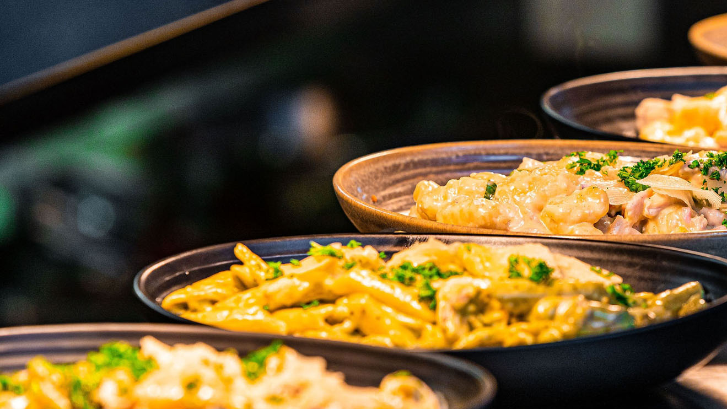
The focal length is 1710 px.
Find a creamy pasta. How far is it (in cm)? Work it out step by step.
Position in the image: (429, 298)
Edge pixels: (171, 294), (704, 298)
Size in the image = √((704 - 171)² + (298 - 294)²) = 533 px
Real size ≈ 21.9 cm
Depth = focal length · real size / size in the image = 1710 · 21.9 / 533 = 70.3 cm
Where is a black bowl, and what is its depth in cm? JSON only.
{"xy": [558, 357], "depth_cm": 65.1}
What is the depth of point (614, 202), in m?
0.85
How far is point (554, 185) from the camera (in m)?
0.86
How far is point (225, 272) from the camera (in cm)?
75.2
